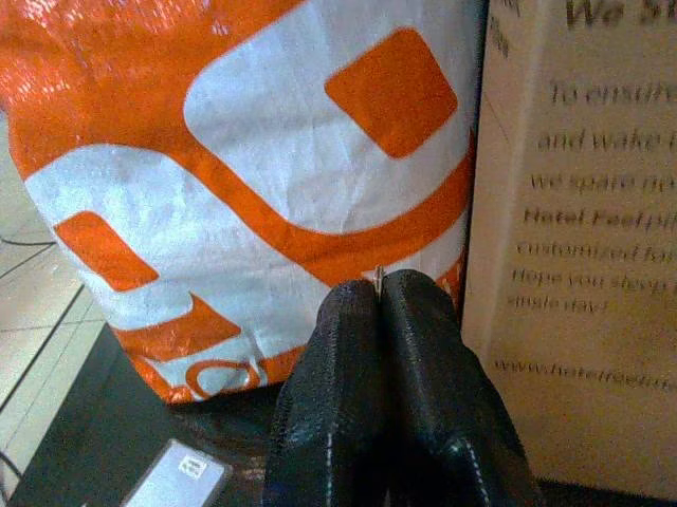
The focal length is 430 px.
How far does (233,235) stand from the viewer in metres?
0.262

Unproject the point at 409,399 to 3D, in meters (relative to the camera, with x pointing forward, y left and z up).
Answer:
(0.062, -0.010, -0.022)

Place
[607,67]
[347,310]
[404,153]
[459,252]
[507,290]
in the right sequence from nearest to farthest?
[347,310] < [607,67] < [507,290] < [404,153] < [459,252]

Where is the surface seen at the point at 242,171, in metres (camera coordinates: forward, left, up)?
(0.238, 0.053, 0.043)

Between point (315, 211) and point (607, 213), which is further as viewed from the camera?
point (315, 211)

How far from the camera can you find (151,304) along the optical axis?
29.7cm

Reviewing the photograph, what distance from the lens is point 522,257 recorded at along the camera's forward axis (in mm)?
181

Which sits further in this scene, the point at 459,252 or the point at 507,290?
the point at 459,252

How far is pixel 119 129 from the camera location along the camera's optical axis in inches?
9.08

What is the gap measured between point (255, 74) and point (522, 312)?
0.564 ft

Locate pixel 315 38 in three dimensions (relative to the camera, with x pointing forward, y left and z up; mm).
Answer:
(201, 10, 100)

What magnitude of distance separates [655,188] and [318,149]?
150mm

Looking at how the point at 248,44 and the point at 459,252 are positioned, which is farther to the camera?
the point at 459,252

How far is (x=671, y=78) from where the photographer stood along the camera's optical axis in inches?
4.94

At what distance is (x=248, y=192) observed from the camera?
246 mm

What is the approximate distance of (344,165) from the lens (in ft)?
0.782

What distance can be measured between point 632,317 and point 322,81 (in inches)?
7.06

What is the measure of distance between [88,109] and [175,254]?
94mm

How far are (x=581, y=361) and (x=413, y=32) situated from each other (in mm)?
186

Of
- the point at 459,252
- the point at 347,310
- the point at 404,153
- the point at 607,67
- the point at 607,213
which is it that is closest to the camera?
the point at 347,310

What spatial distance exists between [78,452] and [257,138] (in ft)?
0.999

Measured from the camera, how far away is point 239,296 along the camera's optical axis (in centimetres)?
28.9

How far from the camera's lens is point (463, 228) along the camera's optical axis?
0.294 metres
